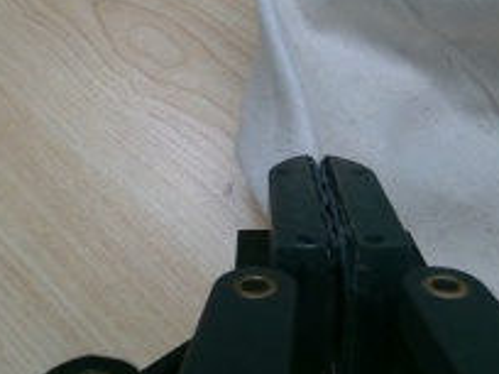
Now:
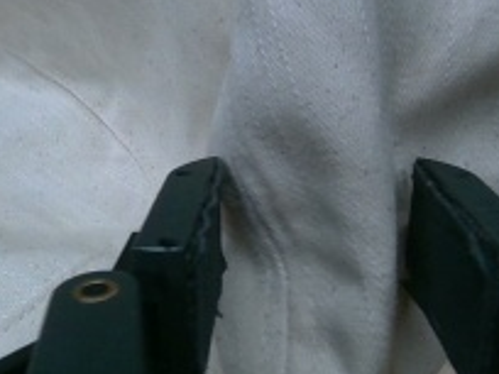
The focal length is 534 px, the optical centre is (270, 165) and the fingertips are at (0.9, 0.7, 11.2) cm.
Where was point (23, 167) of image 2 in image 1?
[469, 245]
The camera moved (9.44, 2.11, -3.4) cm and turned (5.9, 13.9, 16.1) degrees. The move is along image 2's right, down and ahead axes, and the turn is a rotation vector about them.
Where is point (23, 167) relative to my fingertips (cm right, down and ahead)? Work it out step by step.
Same point in image 1: (469, 245)
Lens distortion: small
With the camera's turn undone = (469, 245) rotated by (-5.9, -13.9, -16.1) degrees = (355, 256)
Parallax in x = 355 − 23 = 332 px
Pixels from centre = 355 − 270 = 85 px
Depth = (focal length × move right − pixels from centre × move ahead) ÷ parallax = (534 × 9.44 − 85 × (-3.4)) ÷ 332 = (5040.96 − (-289)) ÷ 332 = 5329.96 ÷ 332 = 16.1 cm
Right of the camera = (x − centre x) × depth ÷ focal length = (23 − 270) × 16.1 ÷ 534 = -7.4 cm
Down from the camera = (y − centre y) × depth ÷ focal length = (167 − 165) × 16.1 ÷ 534 = 0.1 cm
From the fingertips = (right, down, depth) − fingertips = (-7.4, 0.1, 16.1) − (0.9, 0.7, 11.2) = (-8.3, -0.6, 4.9) cm
Would the fingertips close on that exact spot? no
